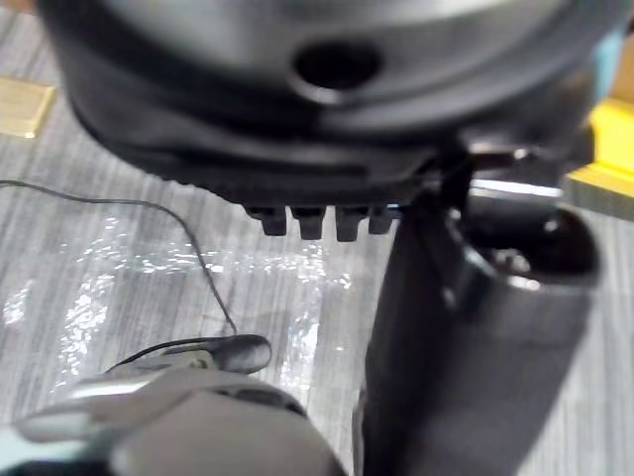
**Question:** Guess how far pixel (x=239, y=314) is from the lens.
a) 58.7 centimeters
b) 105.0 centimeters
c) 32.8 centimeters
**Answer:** a

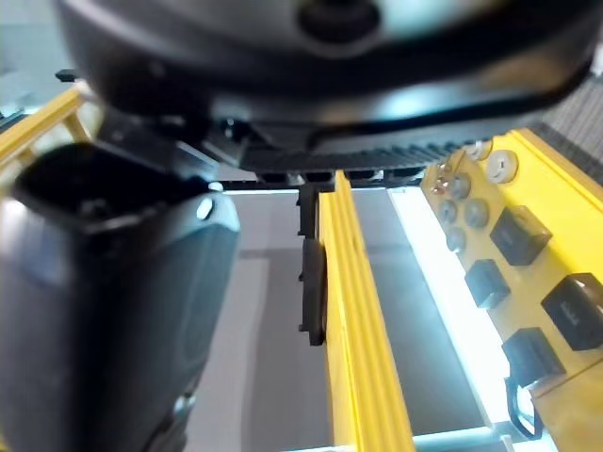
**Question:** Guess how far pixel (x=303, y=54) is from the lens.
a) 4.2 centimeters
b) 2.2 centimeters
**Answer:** a

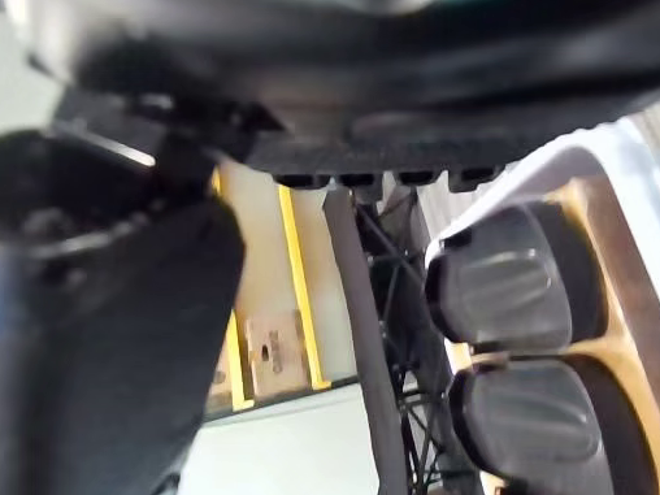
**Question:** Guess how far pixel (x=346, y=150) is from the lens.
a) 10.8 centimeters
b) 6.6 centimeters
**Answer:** b

